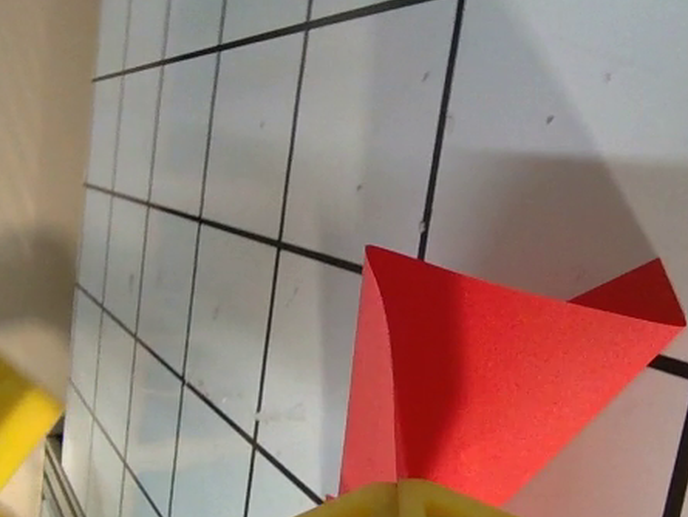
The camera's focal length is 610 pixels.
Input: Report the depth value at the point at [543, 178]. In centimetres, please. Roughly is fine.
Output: 17 centimetres
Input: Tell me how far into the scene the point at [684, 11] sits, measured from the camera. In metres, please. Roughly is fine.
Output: 0.14 metres
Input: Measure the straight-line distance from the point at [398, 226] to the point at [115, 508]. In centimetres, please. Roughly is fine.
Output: 40 centimetres
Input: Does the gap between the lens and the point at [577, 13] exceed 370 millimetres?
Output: No
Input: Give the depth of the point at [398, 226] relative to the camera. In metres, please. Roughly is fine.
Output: 0.22 metres
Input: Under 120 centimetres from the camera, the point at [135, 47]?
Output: Yes
